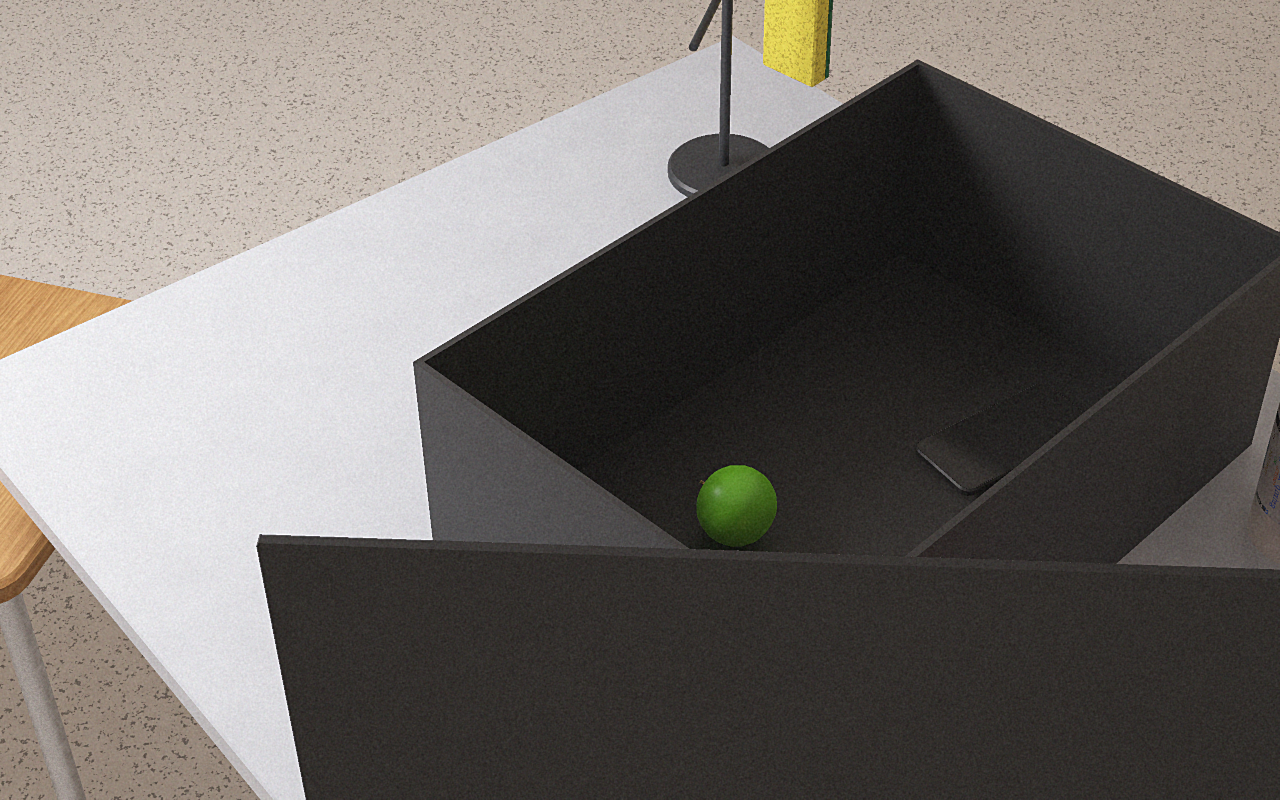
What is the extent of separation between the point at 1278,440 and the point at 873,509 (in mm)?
333

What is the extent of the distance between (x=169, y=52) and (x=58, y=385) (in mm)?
1738

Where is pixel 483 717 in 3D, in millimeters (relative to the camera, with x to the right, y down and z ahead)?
(-82, 166, 1036)

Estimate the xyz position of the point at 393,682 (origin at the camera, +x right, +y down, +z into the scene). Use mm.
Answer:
(-127, 145, 1021)

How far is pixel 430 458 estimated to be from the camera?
5.111ft

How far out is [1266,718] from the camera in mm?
1001

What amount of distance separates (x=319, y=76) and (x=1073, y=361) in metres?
1.879

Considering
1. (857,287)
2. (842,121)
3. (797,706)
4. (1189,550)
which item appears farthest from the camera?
(857,287)

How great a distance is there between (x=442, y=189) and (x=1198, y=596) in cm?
123.7

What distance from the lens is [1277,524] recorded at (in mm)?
1617

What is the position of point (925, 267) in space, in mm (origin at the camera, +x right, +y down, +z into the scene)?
(278, -129, 1935)

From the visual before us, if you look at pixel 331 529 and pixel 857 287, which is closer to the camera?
pixel 331 529

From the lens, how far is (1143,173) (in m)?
1.679

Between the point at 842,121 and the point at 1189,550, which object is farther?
the point at 842,121

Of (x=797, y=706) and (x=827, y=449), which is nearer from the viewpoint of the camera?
(x=797, y=706)

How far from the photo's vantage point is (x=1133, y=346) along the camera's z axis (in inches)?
70.25

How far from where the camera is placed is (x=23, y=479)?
1727 mm

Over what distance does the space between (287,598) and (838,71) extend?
2.524 meters

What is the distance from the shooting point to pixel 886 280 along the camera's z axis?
1921 millimetres

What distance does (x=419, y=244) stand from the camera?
197.7 cm

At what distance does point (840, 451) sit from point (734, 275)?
18.1 centimetres

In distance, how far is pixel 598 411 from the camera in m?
1.702

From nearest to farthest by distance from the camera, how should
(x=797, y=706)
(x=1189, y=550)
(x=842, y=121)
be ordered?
(x=797, y=706)
(x=1189, y=550)
(x=842, y=121)
